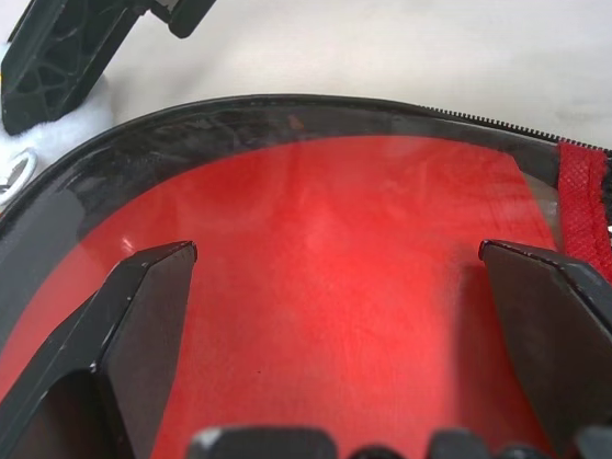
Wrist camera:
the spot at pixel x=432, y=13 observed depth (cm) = 21.8
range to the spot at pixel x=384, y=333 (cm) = 10.0
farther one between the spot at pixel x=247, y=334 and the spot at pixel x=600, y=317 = spot at pixel x=247, y=334
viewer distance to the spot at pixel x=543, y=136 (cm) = 13.1
